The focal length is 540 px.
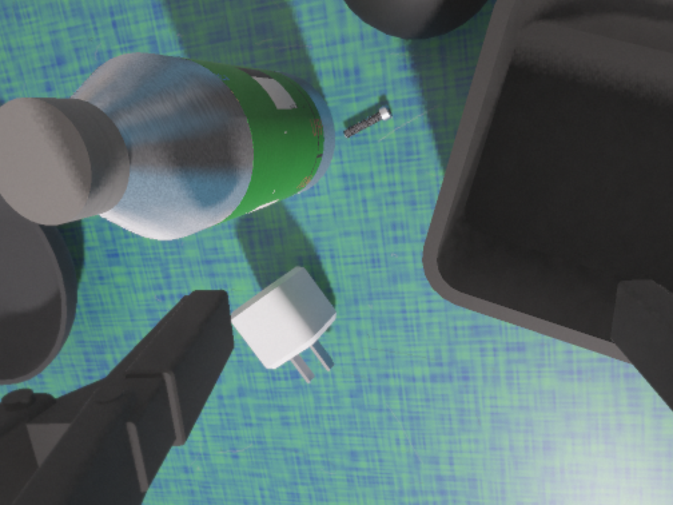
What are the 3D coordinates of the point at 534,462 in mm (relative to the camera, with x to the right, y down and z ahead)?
(99, 104, 256)

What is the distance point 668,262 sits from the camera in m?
0.211

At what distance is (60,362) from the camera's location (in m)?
0.341

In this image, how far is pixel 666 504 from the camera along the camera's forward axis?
0.240m

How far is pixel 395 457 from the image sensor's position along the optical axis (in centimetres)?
28.2

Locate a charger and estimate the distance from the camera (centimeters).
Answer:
[287, 322], 23.7 centimeters

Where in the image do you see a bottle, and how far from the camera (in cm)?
(160, 144), 15.0 cm

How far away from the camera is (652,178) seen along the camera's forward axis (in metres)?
0.206

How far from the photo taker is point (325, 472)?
0.299m

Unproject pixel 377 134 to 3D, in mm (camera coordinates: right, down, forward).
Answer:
(19, -53, 242)

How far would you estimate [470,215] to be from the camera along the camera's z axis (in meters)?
0.234

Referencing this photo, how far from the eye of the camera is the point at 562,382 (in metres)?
0.242

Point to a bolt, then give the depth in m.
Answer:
(369, 122), 0.237 m
